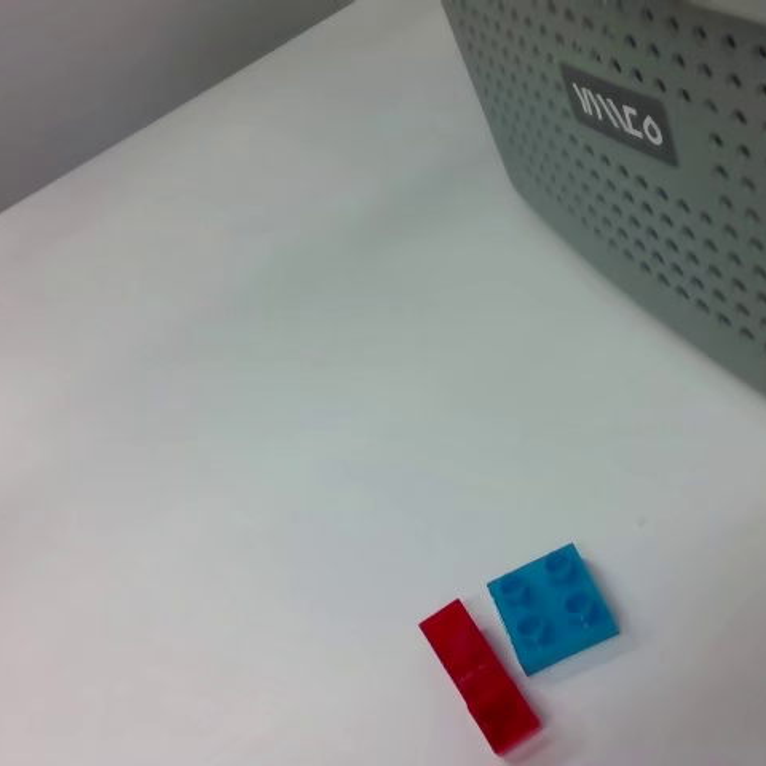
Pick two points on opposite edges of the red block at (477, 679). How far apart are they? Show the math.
Actual size ≈ 1.5 cm
Edges: (459, 692), (501, 664)
Size in pixels = sqrt((501 - 459)^2 + (692 - 664)^2) = 50 px
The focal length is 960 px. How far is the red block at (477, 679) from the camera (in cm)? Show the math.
Depth = focal length * actual size / size in pixels = 960 * 1.5 / 50 = 28.8 cm
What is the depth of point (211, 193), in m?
0.59
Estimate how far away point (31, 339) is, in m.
0.55
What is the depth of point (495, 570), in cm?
32.8
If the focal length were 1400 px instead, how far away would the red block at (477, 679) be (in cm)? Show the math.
Depth = focal length * actual size / size in pixels = 1400 * 1.5 / 50 = 42.0 cm
